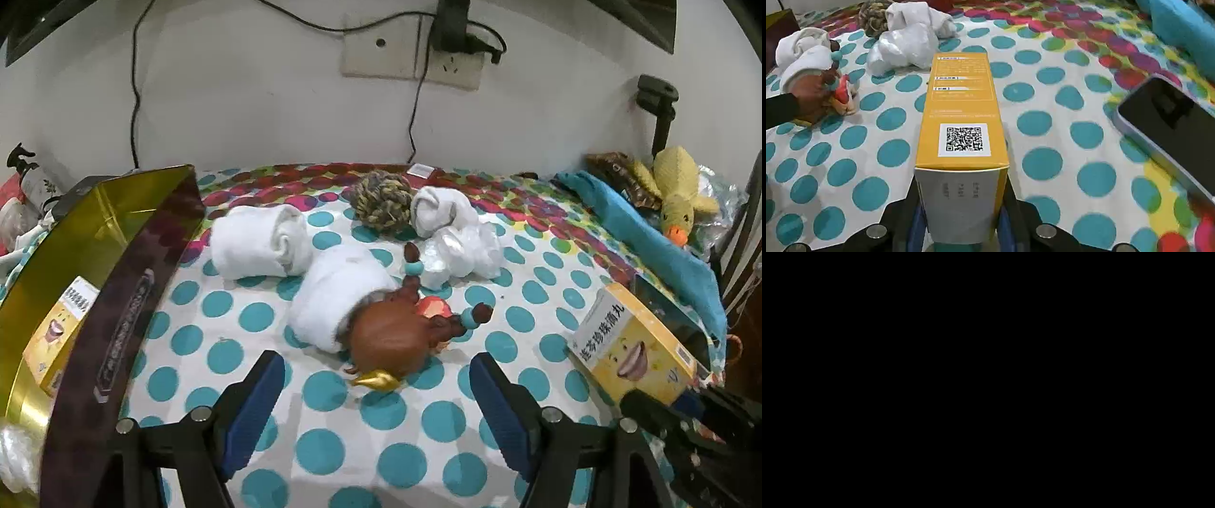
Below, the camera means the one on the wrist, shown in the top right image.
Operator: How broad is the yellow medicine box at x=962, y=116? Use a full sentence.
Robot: The yellow medicine box at x=962, y=116 is approximately 2.9 centimetres in width.
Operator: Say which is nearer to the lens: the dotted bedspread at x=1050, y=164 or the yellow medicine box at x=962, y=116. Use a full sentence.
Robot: Between the dotted bedspread at x=1050, y=164 and the yellow medicine box at x=962, y=116, the one that comes first in depth is the yellow medicine box.
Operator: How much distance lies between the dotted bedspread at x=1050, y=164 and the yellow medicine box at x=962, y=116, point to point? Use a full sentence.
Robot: The dotted bedspread at x=1050, y=164 and the yellow medicine box at x=962, y=116 sit about 8.1 centimetres from each other.
